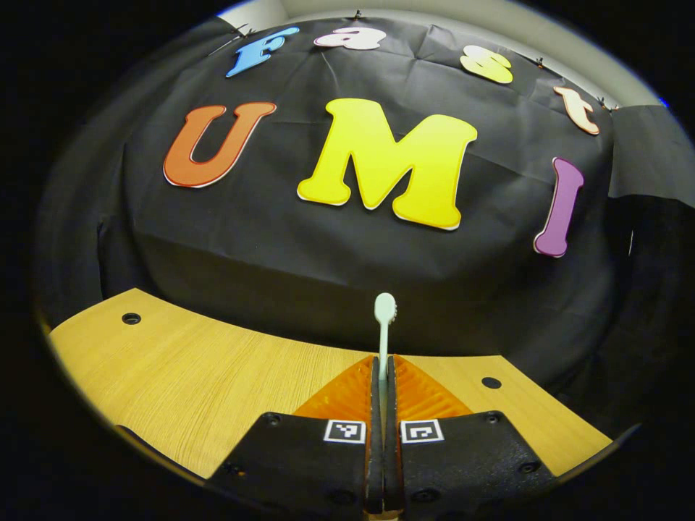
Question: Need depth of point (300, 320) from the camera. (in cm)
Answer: ~46.3 centimeters

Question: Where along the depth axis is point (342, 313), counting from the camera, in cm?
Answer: ~45.9 centimeters

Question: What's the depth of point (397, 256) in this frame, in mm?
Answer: ~433 millimeters

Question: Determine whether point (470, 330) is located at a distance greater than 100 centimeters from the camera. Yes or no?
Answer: no

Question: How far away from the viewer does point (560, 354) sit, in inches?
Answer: ~16.4 inches

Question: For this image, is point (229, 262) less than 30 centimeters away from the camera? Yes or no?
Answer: no

